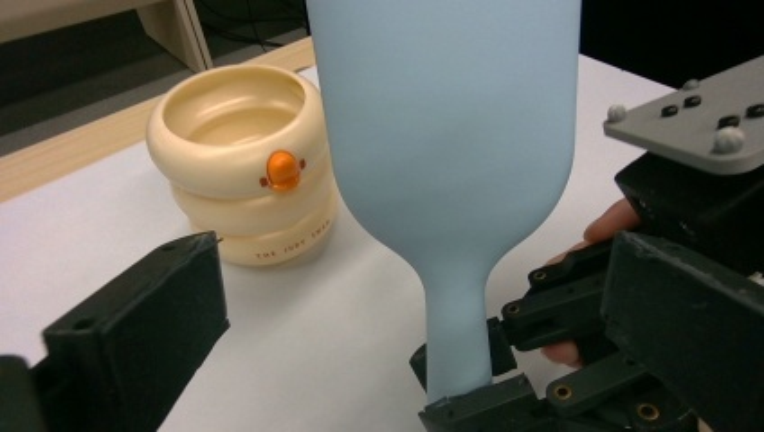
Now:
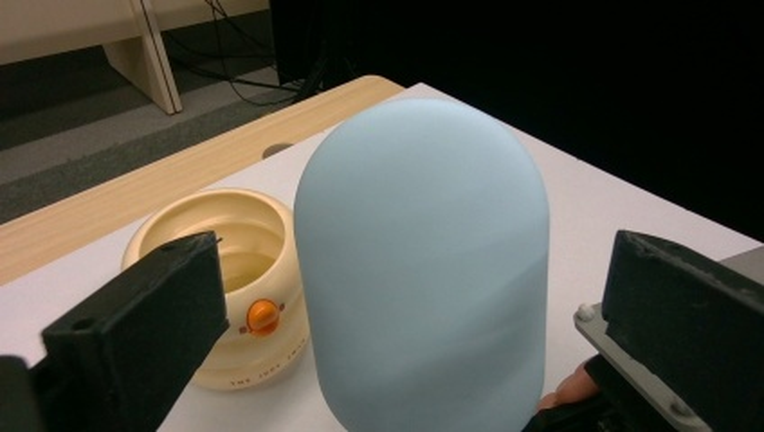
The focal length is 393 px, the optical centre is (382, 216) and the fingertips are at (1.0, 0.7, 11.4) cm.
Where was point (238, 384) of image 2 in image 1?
[264, 257]
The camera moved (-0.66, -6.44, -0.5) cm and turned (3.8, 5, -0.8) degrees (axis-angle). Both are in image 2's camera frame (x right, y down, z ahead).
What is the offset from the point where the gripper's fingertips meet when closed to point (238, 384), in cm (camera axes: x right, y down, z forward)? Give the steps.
Same point in image 1: (264, 257)
Lens distortion: small
Corrected for the turn = (264, 257) rotated by (-3.8, -5, 0.8) degrees = (223, 283)
Shift in y = 283 − 384 = -101 px
Pixels from centre = 283 − 216 = 67 px
Depth = (focal length × move down − pixels from centre × move ahead) / shift = (393 × (-6.44) − 67 × (-0.5)) / (-101) = (-2530.92 − (-33.5)) / (-101) = -2497.42 / (-101) = 24.7 cm
Right of the camera = (x − centre x) × depth / focal length = (238 − 382) × 24.7 / 393 = -9.1 cm
Down from the camera = (y − centre y) × depth / focal length = (384 − 216) × 24.7 / 393 = 10.6 cm
From the fingertips = (right, down, depth) − fingertips = (-9.1, 10.6, 24.7) − (1.0, 0.7, 11.4) = (-10.1, 9.9, 13.3) cm
Between the fingers? no
